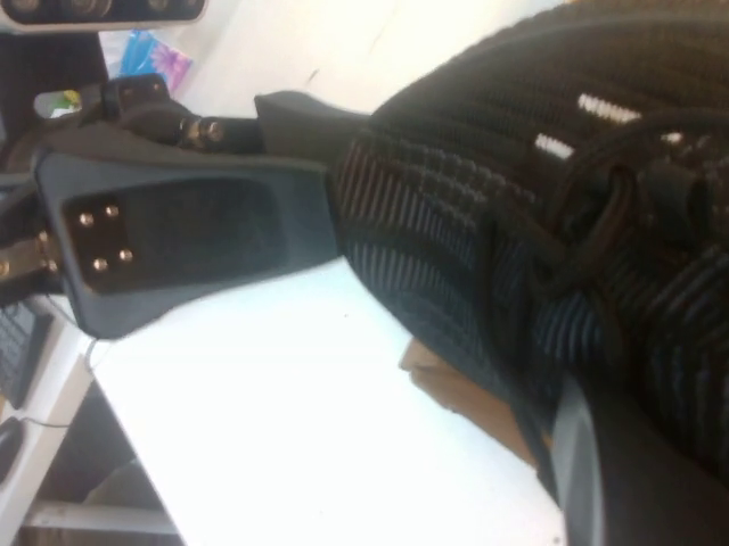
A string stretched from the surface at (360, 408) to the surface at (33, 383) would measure 70.5 centimeters.
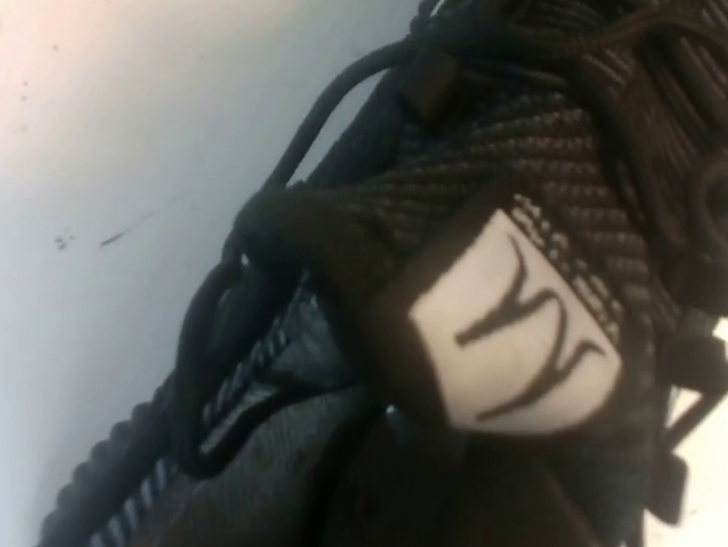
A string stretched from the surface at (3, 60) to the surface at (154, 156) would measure 4.1 centimeters.
